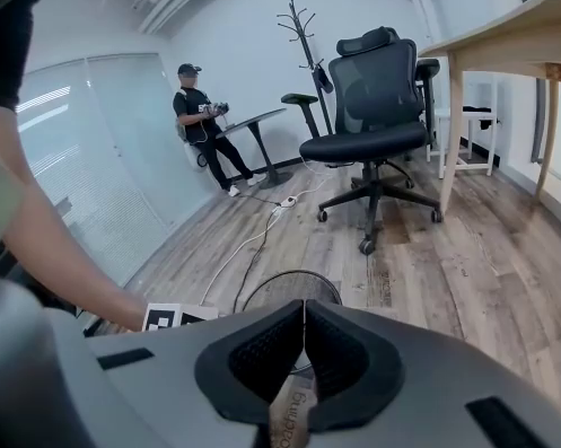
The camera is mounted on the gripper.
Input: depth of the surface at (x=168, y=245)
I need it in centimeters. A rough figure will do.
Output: 168 cm
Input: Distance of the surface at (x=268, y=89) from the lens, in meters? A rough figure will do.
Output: 1.73 m
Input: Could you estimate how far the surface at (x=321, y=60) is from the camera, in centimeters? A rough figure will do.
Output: 116 cm
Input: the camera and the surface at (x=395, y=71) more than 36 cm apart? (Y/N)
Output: Y
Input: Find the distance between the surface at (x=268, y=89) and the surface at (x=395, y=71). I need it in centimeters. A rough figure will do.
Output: 156 cm
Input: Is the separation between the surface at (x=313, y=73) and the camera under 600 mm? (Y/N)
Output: N
